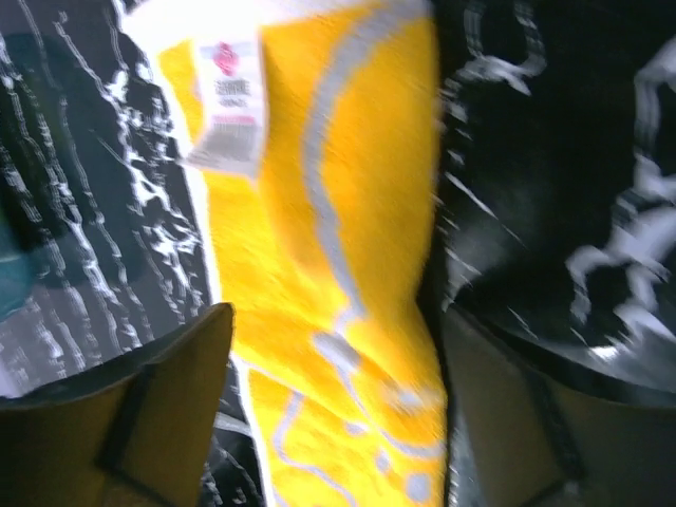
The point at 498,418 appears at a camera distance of 10 cm.
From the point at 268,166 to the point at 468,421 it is 10 cm.
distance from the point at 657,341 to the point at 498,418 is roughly 6 cm
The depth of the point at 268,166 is 14 cm.
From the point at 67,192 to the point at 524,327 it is 28 cm.
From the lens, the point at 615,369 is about 13 cm away.
